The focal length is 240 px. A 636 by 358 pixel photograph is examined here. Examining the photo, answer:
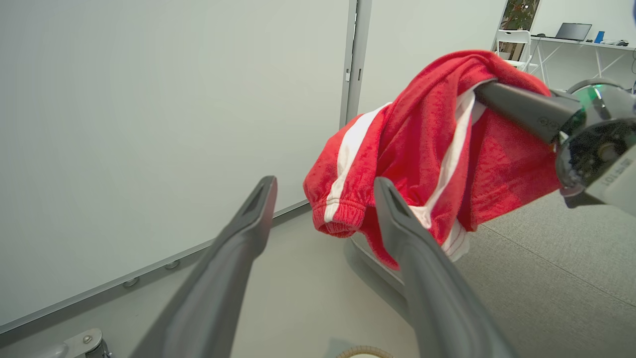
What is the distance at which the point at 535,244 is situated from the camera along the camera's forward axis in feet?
1.20

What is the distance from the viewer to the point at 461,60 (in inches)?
6.13

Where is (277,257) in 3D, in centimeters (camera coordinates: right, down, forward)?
(-12.3, 26.2, 73.0)

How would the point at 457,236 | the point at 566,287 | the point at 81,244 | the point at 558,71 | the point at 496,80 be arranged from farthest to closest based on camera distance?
the point at 558,71
the point at 81,244
the point at 566,287
the point at 457,236
the point at 496,80

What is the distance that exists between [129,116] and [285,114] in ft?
1.14

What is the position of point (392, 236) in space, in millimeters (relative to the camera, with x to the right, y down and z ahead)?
(27, 24, 87)

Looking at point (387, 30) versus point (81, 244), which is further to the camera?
point (387, 30)

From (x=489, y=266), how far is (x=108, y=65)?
2.375 ft

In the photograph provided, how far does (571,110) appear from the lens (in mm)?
130

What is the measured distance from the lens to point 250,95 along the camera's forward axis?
1.889 ft

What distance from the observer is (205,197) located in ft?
2.02

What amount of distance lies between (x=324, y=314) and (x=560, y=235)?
0.50 metres

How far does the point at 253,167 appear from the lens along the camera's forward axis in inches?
26.38

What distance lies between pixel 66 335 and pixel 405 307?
79.7 cm

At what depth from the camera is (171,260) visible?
0.63 metres

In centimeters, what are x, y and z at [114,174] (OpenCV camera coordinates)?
(-40.8, 0.7, 47.0)

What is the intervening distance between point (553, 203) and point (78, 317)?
1.04 metres

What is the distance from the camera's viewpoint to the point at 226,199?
25.98 inches

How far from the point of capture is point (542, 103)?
138 millimetres

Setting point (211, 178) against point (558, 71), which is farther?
point (558, 71)

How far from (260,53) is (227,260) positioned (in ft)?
1.88

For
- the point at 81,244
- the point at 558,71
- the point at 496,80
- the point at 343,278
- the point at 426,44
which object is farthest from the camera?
the point at 558,71
